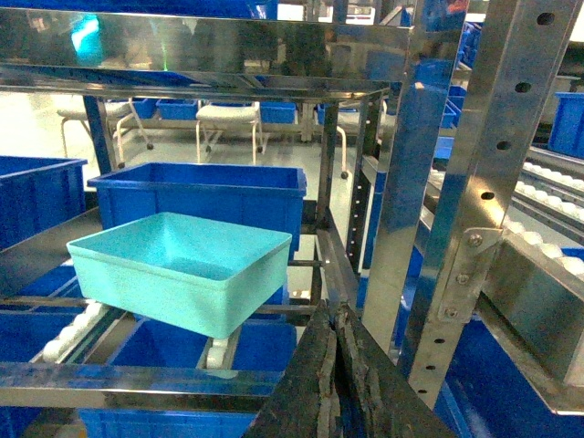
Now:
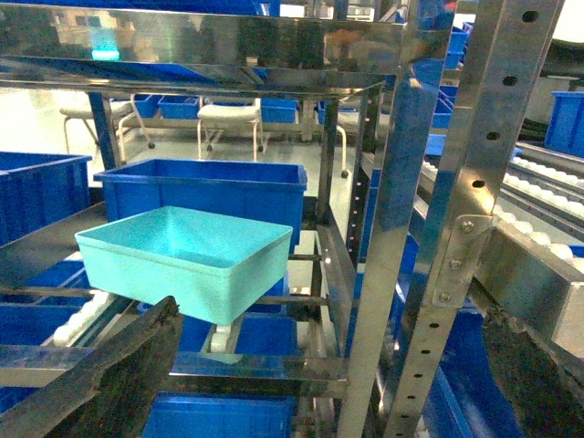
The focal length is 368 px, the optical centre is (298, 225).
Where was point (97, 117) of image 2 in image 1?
[91, 120]
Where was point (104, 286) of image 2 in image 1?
[97, 298]
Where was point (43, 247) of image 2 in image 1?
[36, 255]
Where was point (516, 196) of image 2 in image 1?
[521, 202]
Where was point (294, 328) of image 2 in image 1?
[293, 334]
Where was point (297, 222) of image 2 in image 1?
[297, 227]
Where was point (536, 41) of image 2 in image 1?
[551, 43]
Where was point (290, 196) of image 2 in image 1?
[289, 202]
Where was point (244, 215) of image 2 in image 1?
[242, 221]
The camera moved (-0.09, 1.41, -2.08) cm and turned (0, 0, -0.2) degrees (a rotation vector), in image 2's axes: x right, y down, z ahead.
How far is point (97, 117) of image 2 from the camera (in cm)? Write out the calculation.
In image 1: (91, 120)
Lens distortion: small
Corrected for the turn = (91, 120) rotated by (0, 0, 0.2) degrees = (91, 119)
Shift in x = 91 - 97 = -6 px, too small to triangulate
Depth by eye ≈ 104.3 cm
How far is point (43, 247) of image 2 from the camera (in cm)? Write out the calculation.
In image 1: (36, 255)
Lens distortion: small
Corrected for the turn = (36, 255) rotated by (0, 0, 0.2) degrees = (36, 254)
Shift in x = 36 - 43 = -7 px, too small to triangulate
Depth by eye ≈ 80.8 cm
